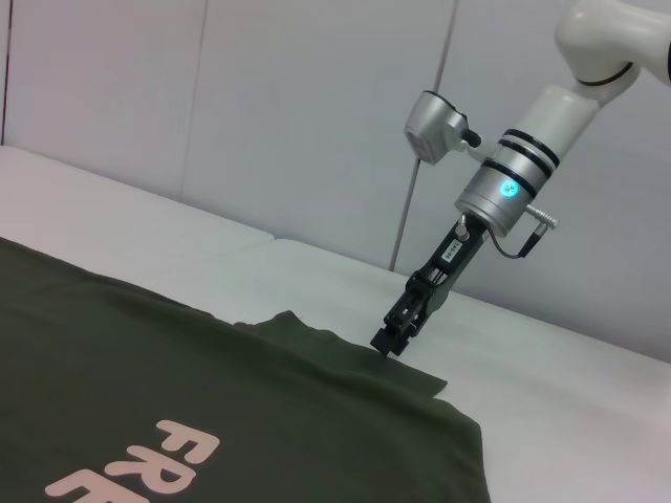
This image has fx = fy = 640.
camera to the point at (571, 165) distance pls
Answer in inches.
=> 31 inches.
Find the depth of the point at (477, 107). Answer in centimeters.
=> 81 centimeters.
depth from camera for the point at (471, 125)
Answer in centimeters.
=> 81 centimeters.
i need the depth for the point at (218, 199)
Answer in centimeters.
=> 98 centimeters.
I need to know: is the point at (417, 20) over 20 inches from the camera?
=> Yes.
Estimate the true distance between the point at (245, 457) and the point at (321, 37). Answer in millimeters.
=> 617 millimeters.
